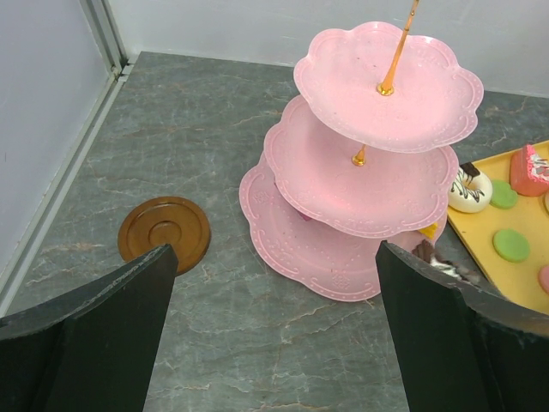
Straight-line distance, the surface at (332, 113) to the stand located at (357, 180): 11.6 centimetres.
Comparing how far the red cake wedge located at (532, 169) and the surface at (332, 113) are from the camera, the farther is the red cake wedge located at (532, 169).
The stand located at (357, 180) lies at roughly 39.0 centimetres from the camera.
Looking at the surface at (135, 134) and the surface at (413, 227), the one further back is the surface at (135, 134).
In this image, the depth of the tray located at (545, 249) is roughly 46.7 centimetres.
